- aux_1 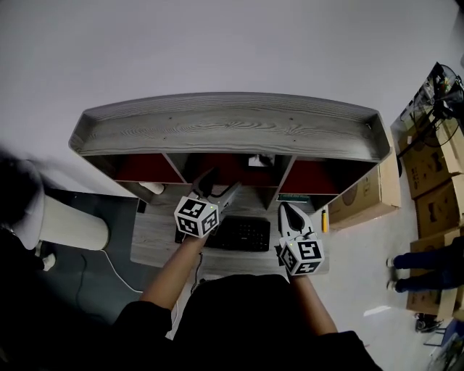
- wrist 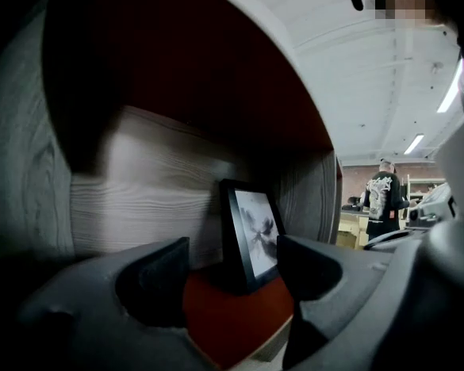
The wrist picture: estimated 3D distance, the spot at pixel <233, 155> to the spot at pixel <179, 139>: 88 mm
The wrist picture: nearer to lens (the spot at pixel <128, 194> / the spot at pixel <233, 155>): The spot at pixel <128, 194>
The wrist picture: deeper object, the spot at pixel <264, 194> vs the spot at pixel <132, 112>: The spot at pixel <264, 194>
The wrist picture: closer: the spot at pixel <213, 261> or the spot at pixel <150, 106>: The spot at pixel <150, 106>
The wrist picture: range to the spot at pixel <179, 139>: 135 mm
